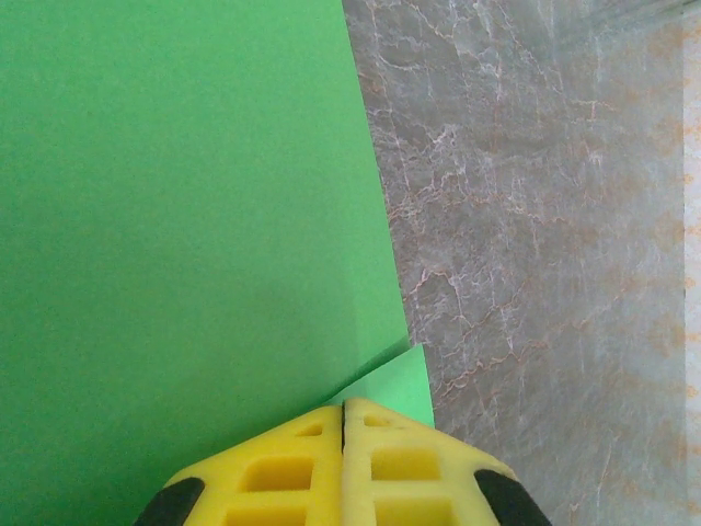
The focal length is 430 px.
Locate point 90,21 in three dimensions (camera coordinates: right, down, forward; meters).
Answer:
(-0.039, -0.037, 0.065)

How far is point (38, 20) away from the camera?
6.0cm

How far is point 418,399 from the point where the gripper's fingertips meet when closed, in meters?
0.03

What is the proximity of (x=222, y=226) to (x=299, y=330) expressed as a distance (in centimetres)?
2.7

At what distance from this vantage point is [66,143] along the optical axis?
0.06m

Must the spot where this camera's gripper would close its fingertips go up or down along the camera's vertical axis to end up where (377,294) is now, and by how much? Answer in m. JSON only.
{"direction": "up", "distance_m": 0.027}

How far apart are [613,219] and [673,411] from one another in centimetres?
27.0

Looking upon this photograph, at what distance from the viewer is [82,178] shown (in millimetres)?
64

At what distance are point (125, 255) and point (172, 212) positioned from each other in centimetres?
1.1

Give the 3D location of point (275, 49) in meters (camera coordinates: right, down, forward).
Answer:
(-0.014, -0.044, 0.089)

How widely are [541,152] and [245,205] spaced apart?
0.524 feet

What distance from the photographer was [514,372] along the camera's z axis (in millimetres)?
168

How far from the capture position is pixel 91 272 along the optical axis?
0.210 ft

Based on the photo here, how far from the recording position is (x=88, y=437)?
0.06 meters

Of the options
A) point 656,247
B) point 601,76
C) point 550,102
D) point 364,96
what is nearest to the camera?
point 364,96

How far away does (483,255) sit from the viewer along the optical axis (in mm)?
153

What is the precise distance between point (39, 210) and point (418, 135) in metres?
0.10

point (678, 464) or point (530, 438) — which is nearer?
point (530, 438)

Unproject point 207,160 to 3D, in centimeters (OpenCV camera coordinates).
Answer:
(-2.5, -1.9, 7.8)

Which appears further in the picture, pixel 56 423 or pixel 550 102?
pixel 550 102

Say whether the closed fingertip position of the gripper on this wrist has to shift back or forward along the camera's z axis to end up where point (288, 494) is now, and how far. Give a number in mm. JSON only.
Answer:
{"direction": "back", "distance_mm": 34}

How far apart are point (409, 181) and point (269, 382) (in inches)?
2.69

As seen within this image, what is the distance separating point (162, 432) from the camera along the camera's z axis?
0.07 metres

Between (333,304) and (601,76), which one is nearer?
(333,304)

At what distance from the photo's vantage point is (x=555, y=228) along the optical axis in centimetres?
20.4

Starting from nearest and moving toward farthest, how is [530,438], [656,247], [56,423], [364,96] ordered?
[56,423] < [364,96] < [530,438] < [656,247]

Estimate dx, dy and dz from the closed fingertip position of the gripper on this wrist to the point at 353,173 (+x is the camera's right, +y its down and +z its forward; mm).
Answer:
(1, -57, 11)
